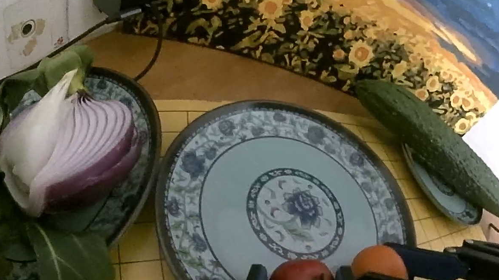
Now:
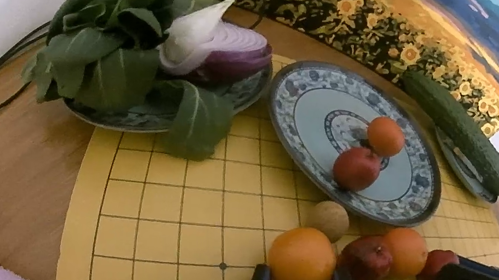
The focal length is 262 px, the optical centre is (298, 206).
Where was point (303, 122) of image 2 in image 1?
[215, 218]
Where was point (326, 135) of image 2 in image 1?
[251, 225]
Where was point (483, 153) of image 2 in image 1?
[464, 169]
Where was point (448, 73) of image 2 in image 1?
[411, 69]
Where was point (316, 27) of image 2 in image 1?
[238, 40]
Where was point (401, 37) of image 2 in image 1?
[347, 34]
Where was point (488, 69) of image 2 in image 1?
[460, 57]
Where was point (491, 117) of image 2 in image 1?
[466, 111]
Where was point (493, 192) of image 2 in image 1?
[477, 206]
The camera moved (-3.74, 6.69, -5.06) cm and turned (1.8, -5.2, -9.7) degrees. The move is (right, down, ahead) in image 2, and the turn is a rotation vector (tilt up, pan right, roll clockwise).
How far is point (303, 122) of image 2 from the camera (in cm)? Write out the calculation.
In image 1: (215, 218)
Lens distortion: small
Without the rotation = (215, 218) rotated by (-1.8, 5.2, 9.7) degrees = (239, 214)
Disparity in y = 214 - 122 = 92 px
Pixels from centre = 214 - 206 = 8 px
Depth = (focal length × move down - pixels from centre × move ahead) / disparity = (262 × 6.69 - 8 × (-5.06)) / 92 = (1752.78 - (-40.48)) / 92 = 1793.26 / 92 = 19.5 cm
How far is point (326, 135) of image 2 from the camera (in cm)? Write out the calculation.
In image 1: (251, 225)
Lens distortion: small
Without the rotation = (251, 225) rotated by (-1.8, 5.2, 9.7) degrees = (272, 227)
Disparity in y = 227 - 135 = 92 px
Pixels from centre = 227 - 206 = 21 px
Depth = (focal length × move down - pixels from centre × move ahead) / disparity = (262 × 6.69 - 21 × (-5.06)) / 92 = (1752.78 - (-106.26)) / 92 = 1859.04 / 92 = 20.2 cm
